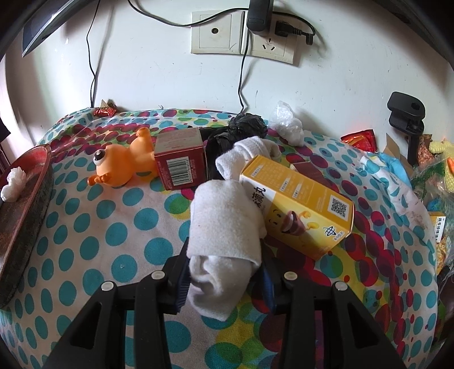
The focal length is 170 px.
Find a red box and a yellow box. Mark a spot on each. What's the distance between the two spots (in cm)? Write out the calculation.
Red box: at (178, 150), depth ≈ 14.0 cm
Yellow box: at (305, 214), depth ≈ 10.4 cm
Gap in the image plane ≈ 10.4 cm
Depth gap = 14.0 - 10.4 = 3.6 cm
Total distance = sqrt(gap in the image plane^2 + depth gap^2) = sqrt(10.4^2 + 3.6^2) = 11.0 cm
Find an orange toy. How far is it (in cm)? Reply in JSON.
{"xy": [117, 163], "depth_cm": 14.3}
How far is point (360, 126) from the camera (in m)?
0.243
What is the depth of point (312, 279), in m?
0.115
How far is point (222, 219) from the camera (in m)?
0.094
